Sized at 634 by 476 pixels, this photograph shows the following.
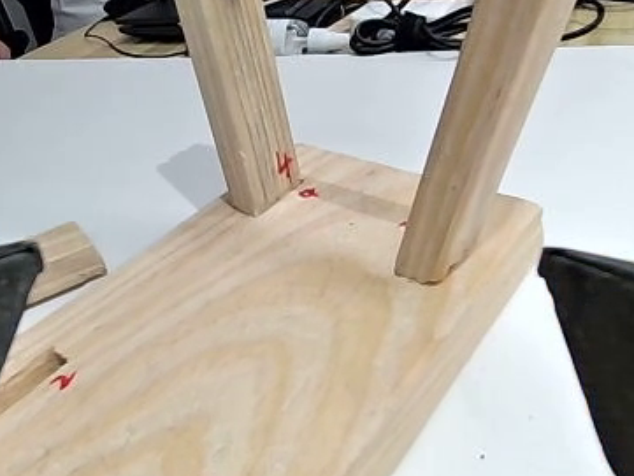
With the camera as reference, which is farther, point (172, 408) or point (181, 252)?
point (181, 252)

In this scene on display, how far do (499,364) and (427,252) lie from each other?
50mm

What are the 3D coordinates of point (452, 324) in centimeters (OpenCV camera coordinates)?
(4.6, 2.9, 18.6)

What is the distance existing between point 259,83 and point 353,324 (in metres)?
0.118

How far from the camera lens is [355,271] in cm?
21.2

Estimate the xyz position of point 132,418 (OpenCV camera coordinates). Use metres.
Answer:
(-0.059, 0.058, 0.169)

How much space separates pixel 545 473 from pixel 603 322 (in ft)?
0.367

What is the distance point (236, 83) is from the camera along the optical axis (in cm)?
22.9

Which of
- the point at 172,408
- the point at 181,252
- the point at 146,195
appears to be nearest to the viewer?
the point at 172,408

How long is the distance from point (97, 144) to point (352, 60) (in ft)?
0.750

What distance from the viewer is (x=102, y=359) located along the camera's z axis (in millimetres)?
190

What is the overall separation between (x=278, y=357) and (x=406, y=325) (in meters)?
0.046

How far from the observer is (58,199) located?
0.342 metres

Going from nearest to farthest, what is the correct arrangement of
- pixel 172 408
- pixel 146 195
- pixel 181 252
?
pixel 172 408 → pixel 181 252 → pixel 146 195

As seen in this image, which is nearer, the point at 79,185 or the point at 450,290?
the point at 450,290

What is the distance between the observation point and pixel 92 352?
7.62 inches

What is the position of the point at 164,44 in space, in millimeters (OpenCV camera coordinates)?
(-185, -233, 629)

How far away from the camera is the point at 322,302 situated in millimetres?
201

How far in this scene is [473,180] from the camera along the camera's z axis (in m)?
0.175

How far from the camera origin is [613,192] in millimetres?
275

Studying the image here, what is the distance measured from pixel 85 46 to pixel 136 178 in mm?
416

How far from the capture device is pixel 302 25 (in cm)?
51.1

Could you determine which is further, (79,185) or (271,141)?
(79,185)
